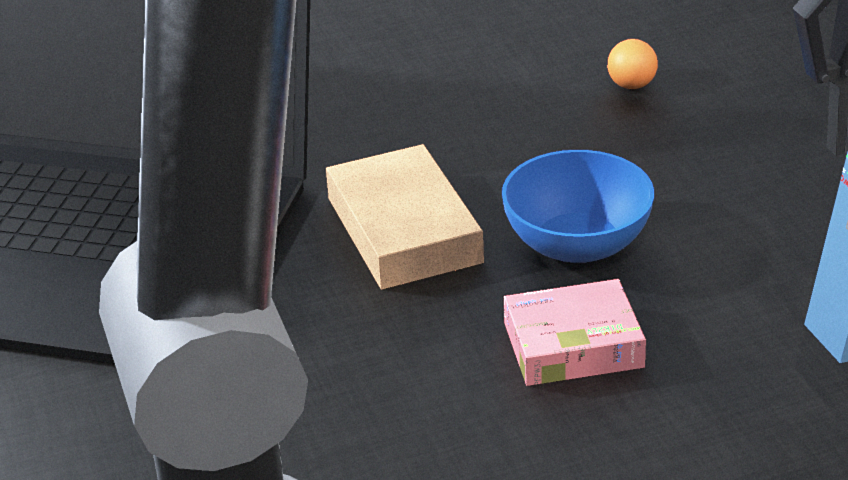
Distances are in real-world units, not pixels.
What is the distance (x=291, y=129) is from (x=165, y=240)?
1.673ft

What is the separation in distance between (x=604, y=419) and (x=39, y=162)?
54.6 centimetres

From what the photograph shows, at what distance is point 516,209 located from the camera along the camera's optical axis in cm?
134.8

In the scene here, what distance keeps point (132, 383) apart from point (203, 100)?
6.59 inches

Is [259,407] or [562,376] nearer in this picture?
[259,407]

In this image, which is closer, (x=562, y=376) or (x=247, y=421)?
(x=247, y=421)

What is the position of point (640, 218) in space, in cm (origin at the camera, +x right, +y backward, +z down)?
(15.9, -129.3, -1.6)

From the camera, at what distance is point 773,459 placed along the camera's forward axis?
114.9cm

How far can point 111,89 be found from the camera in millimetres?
1438

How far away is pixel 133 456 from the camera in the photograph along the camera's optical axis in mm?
1180

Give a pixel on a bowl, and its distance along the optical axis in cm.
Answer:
[578,204], 137.4 cm

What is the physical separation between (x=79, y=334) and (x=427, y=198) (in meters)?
0.283

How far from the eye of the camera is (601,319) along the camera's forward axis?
123.2cm

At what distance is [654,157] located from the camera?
143.9 centimetres

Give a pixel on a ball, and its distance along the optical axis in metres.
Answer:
(632, 64), 1.497 metres

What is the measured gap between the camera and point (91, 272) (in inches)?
52.30

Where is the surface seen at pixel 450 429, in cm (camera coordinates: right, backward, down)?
(1.8, -118.7, 12.8)

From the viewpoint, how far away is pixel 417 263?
1311mm

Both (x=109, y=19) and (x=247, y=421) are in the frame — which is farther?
(x=109, y=19)
